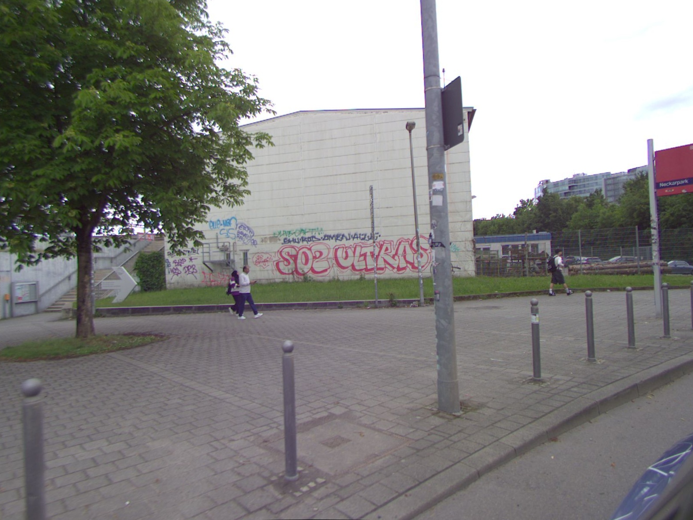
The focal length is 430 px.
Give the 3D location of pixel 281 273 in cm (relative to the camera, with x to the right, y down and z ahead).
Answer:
(-379, 76, 2480)

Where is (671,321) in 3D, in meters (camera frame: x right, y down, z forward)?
(6.74, 1.23, 9.47)

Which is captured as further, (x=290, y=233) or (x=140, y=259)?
(x=140, y=259)

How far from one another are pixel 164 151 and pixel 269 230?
15824 mm

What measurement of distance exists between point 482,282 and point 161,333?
12741mm

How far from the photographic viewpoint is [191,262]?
25.9 m

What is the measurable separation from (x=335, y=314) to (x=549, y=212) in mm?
72649

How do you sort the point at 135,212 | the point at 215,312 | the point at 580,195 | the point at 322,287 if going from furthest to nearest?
the point at 580,195 > the point at 322,287 > the point at 215,312 > the point at 135,212

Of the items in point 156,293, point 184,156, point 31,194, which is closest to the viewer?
point 31,194

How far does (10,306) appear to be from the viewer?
22277 millimetres

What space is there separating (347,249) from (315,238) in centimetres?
189

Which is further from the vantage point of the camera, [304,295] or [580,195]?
[580,195]

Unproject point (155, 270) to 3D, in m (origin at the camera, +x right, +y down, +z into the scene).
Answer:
(-12.38, 0.63, 27.09)

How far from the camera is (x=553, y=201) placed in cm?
7457

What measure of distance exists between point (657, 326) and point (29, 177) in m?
12.8

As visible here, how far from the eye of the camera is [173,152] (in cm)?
919

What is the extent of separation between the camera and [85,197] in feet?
31.7

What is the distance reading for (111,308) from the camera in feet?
58.3

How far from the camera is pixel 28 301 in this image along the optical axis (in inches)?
917

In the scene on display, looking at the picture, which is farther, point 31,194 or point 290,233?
point 290,233

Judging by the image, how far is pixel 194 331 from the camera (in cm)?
1131

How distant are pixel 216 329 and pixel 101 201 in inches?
166

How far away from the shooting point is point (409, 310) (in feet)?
44.8
